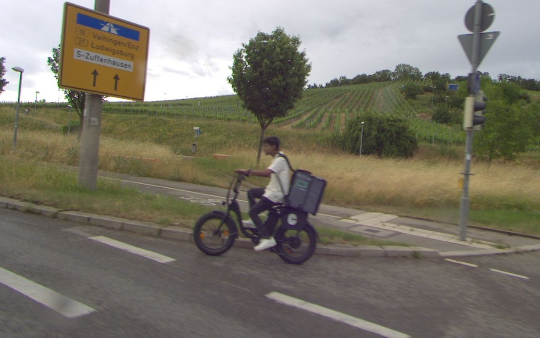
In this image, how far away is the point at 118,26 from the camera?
10.3 meters

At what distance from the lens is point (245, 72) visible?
1727 cm

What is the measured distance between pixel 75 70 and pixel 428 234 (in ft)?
27.4

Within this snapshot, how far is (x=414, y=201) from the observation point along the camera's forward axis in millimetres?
12260

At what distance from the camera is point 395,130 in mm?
40807

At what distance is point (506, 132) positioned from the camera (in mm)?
25762

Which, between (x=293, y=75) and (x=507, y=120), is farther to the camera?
(x=507, y=120)

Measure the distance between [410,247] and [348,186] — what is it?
6448 millimetres

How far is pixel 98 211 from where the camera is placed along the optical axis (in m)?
7.39

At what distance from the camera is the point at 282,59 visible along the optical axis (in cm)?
1687

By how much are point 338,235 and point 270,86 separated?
35.2 feet

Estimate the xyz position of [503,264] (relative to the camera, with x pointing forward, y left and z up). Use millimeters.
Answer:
(6627, -3793, -1499)

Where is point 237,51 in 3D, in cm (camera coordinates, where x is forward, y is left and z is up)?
(1689, 126, 446)

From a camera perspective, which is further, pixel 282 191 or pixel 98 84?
pixel 98 84

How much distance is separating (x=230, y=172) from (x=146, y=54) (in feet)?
32.8

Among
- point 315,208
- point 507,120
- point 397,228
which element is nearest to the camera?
point 315,208

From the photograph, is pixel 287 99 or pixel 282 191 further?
pixel 287 99

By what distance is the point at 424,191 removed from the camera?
1232 cm

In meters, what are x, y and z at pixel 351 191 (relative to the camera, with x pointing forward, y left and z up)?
(12.07, -2.34, -0.61)

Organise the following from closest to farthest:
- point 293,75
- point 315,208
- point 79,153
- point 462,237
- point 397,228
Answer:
1. point 315,208
2. point 462,237
3. point 397,228
4. point 293,75
5. point 79,153

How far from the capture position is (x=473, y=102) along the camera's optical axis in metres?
7.86

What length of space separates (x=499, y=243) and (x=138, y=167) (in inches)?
507

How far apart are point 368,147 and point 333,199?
2988 centimetres
